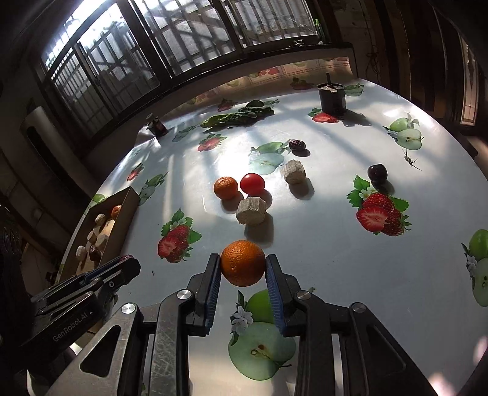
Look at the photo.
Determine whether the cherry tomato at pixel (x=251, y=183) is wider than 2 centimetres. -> Yes.
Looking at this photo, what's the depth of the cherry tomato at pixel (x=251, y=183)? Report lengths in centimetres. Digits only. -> 23.7
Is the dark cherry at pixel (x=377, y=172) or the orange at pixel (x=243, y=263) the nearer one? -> orange
